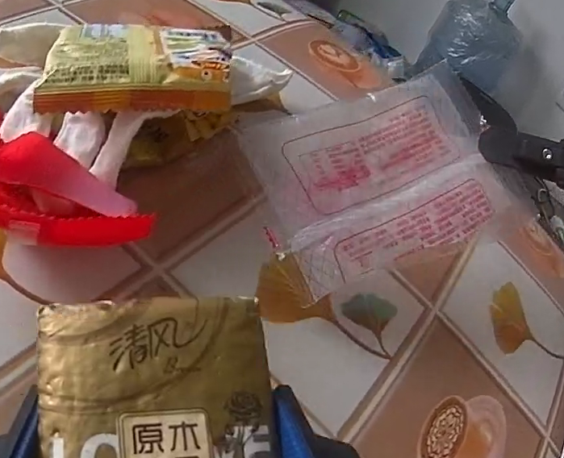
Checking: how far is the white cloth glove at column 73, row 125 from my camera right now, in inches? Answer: 7.6
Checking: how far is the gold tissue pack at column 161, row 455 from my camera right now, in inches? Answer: 3.4
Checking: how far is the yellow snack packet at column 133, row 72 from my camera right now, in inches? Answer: 7.2
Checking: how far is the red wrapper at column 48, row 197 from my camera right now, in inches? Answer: 6.3
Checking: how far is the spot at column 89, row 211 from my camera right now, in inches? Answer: 6.6
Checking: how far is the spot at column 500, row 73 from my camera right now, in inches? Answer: 53.1
